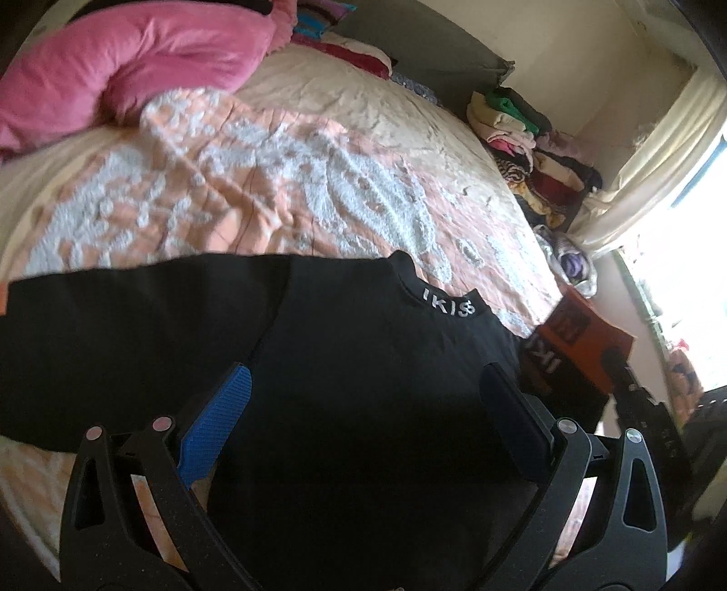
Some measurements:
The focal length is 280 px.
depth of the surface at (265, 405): ~16.2 cm.
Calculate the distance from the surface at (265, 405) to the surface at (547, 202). ~191.0 cm.
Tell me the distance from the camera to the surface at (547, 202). ~145.7 cm.
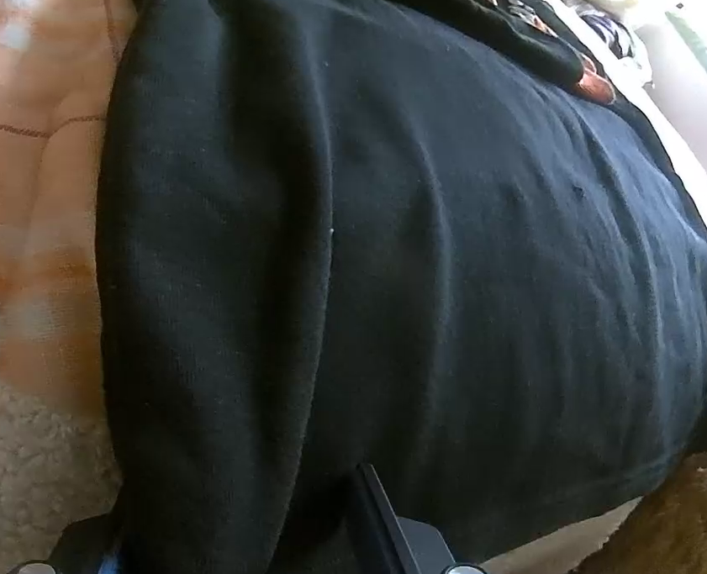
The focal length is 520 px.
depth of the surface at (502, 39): ~25.5 cm.
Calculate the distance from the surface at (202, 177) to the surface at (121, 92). ~2.5 cm.
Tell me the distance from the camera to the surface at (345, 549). ~11.4 cm.
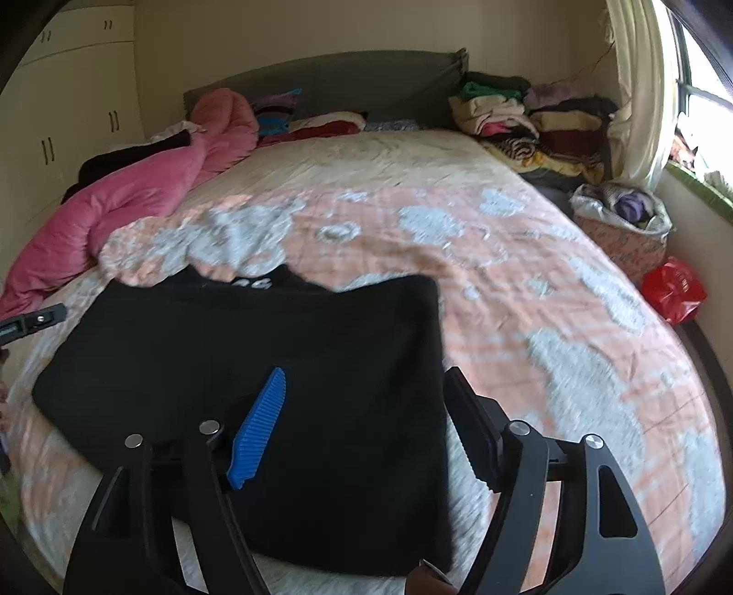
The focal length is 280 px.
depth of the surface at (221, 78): ~146.2 cm.
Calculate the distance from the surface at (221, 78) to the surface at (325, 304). ~237.0 cm.
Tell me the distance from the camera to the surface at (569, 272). ~28.3 cm.
